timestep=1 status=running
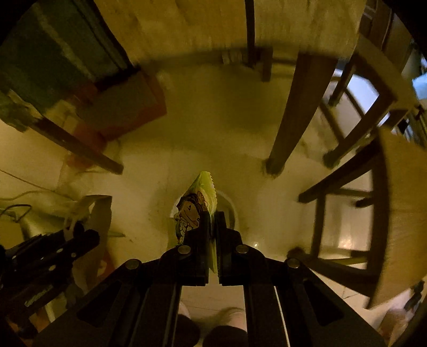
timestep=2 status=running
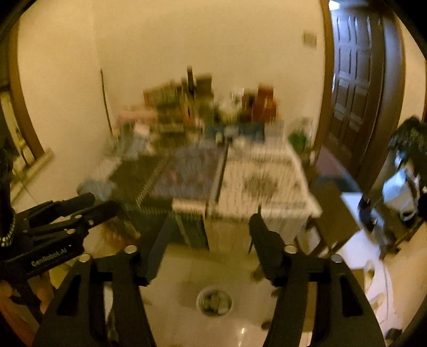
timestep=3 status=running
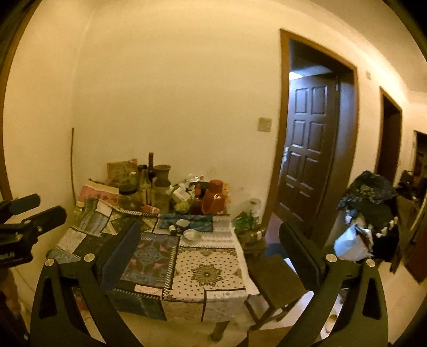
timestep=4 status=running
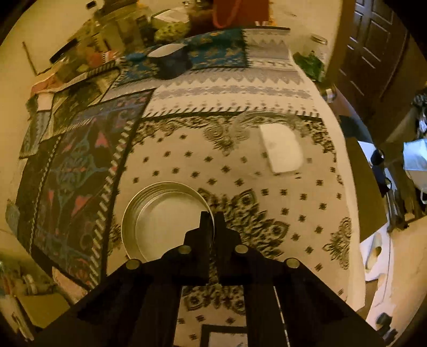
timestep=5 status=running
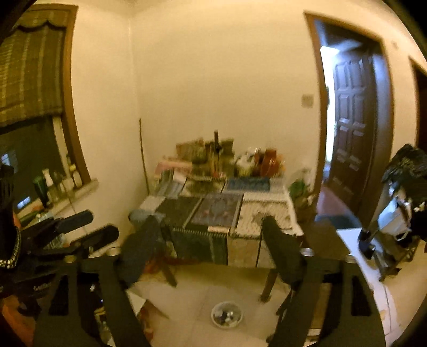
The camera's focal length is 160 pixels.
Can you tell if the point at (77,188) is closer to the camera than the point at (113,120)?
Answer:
Yes
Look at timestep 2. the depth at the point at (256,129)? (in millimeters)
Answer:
That's 633 mm.
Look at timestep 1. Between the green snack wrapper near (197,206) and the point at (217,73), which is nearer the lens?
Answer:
It looks like the green snack wrapper near (197,206) is nearer.
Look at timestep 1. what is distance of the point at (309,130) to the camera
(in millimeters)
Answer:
Looks like 590 mm.
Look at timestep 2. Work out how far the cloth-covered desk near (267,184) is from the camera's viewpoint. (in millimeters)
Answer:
The camera is 430 mm from the cloth-covered desk near (267,184).
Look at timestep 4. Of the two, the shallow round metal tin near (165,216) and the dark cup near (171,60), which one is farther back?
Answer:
The more distant is the dark cup.
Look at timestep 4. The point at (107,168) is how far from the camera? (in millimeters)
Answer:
I'd estimate 155 mm.
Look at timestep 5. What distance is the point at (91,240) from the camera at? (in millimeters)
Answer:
Estimated at 105 mm.
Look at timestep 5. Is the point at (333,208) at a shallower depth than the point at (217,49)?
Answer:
No
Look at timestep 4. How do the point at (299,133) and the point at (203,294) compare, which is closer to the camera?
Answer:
The point at (203,294), by the look of it.
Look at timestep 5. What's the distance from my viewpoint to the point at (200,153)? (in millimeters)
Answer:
The depth is 1167 mm.
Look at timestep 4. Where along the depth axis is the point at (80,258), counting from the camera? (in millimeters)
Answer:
The camera is 117 mm from the point at (80,258).
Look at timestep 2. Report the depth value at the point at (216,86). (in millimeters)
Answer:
Close to 847 mm.
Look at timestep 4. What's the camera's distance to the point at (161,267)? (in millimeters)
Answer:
Roughly 66 mm from the viewpoint.
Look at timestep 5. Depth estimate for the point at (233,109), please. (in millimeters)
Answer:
1080 mm, roughly.
